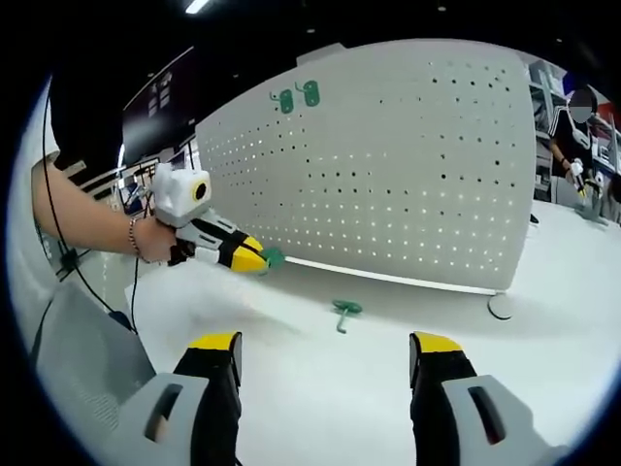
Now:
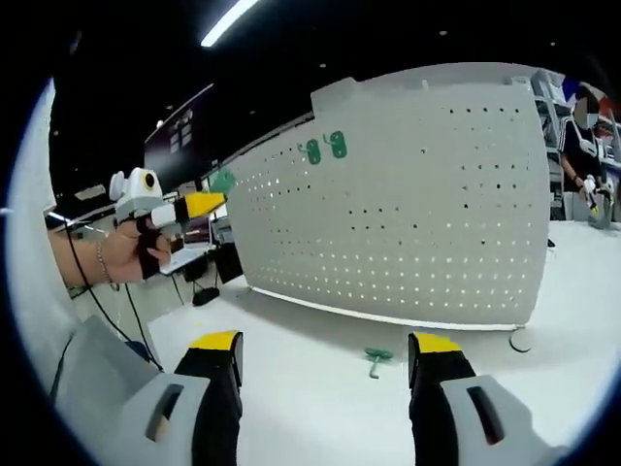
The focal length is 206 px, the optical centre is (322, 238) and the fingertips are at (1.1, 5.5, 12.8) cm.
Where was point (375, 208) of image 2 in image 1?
[347, 156]
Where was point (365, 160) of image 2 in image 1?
[338, 110]
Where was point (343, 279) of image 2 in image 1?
[314, 229]
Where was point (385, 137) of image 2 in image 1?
[360, 86]
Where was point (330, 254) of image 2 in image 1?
[300, 204]
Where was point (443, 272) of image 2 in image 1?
[418, 225]
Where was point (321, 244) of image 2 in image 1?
[291, 192]
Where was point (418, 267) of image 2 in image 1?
[391, 217]
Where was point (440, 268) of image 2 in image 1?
[414, 220]
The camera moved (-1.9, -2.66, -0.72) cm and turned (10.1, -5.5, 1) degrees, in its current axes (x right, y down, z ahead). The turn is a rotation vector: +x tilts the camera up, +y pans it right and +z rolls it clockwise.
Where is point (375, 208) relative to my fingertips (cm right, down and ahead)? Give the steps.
Match in image 1: (347, 156)
Lens distortion: too large to triangulate
Depth by eye ≈ 30.5 cm
Right of the camera ≈ 8.2 cm
Down from the camera ≈ -4.7 cm
From the fingertips = (right, down, depth) − fingertips = (8.2, -4.7, 30.5) − (1.1, 5.5, 12.8) = (7.1, -10.2, 17.7) cm
Would the fingertips close on that exact spot? no
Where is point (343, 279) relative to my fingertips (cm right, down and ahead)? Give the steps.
Match in image 1: (314, 229)
Lens distortion: small
Without the rotation = (314, 229) rotated by (-10.1, 5.5, -1) degrees = (334, 265)
Parallax in y = 265 − 279 = -14 px
Pixels from centre = 265 − 238 = 27 px
Depth = (focal length × move down − pixels from centre × move ahead) / parallax = (206 × (-2.66) − 27 × (-0.72)) / (-14) = (-547.96 − (-19.44)) / (-14) = -528.52 / (-14) = 37.8 cm
Right of the camera = (x − centre x) × depth / focal length = (343 − 322) × 37.8 / 206 = 3.9 cm
Down from the camera = (y − centre y) × depth / focal length = (279 − 238) × 37.8 / 206 = 7.5 cm
From the fingertips = (right, down, depth) − fingertips = (3.9, 7.5, 37.8) − (1.1, 5.5, 12.8) = (2.8, 2.0, 25.0) cm
Would the fingertips close on that exact spot? no
